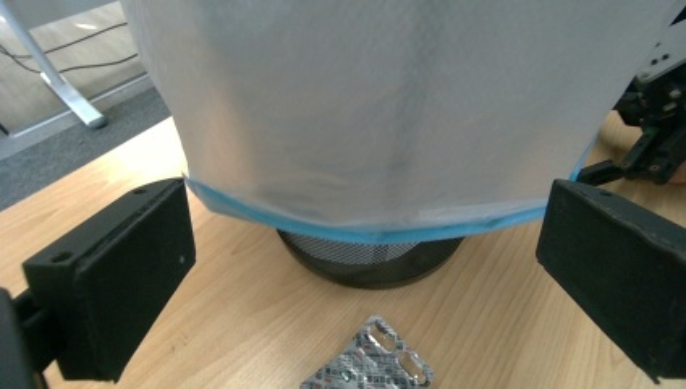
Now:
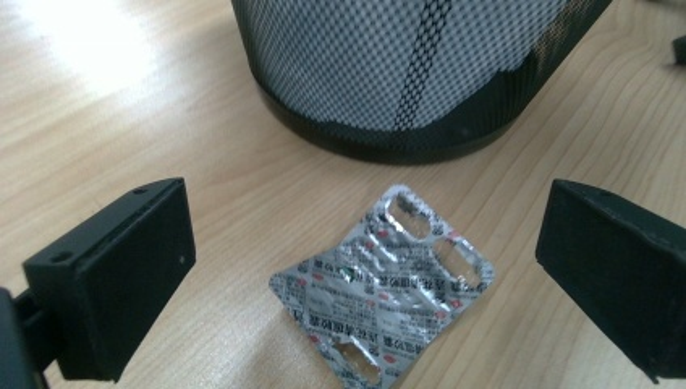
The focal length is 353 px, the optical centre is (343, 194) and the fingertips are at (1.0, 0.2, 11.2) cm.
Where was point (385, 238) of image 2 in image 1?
[368, 350]
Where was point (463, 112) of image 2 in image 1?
[424, 245]
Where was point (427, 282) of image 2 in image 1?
[396, 380]
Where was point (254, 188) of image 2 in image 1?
[283, 313]
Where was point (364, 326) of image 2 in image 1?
out of view
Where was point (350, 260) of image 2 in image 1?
[348, 364]
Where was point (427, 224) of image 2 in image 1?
[393, 342]
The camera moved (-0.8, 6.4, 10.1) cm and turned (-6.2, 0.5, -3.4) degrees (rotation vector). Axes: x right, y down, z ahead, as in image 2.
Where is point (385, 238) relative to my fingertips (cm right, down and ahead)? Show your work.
Match in image 1: (368, 350)
Lens distortion: small
Corrected for the turn = (368, 350) rotated by (6.2, -0.5, 3.4) degrees = (356, 307)
Shift in y = 307 - 238 = 69 px
Pixels from centre = 307 - 194 = 113 px
Depth = (focal length * move down - pixels from centre * move ahead) / shift = (353 * 6.4 - 113 * 10.1) / 69 = (2259.2 - 1141.3) / 69 = 1117.9 / 69 = 16.2 cm
Right of the camera = (x - centre x) * depth / focal length = (385 - 343) * 16.2 / 353 = 1.9 cm
Down from the camera = (y - centre y) * depth / focal length = (238 - 194) * 16.2 / 353 = 2.0 cm
Offset = (right, down, depth) - fingertips = (1.9, 2.0, 16.2) - (1.0, 0.2, 11.2) = (0.9, 1.8, 5.0) cm
Between the fingers? no
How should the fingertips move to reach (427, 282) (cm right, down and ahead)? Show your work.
Match in image 1: (396, 380)
Lens distortion: small
Corrected for the turn = (396, 380) rotated by (6.2, -0.5, 3.4) degrees = (381, 336)
Shift in y = 336 - 282 = 54 px
Pixels from centre = 336 - 194 = 142 px
Depth = (focal length * move down - pixels from centre * move ahead) / shift = (353 * 6.4 - 142 * 10.1) / 54 = (2259.2 - 1434.2) / 54 = 825 / 54 = 15.3 cm
Right of the camera = (x - centre x) * depth / focal length = (427 - 343) * 15.3 / 353 = 3.6 cm
Down from the camera = (y - centre y) * depth / focal length = (282 - 194) * 15.3 / 353 = 3.8 cm
Offset = (right, down, depth) - fingertips = (3.6, 3.8, 15.3) - (1.0, 0.2, 11.2) = (2.6, 3.6, 4.1) cm
Between the fingers? no
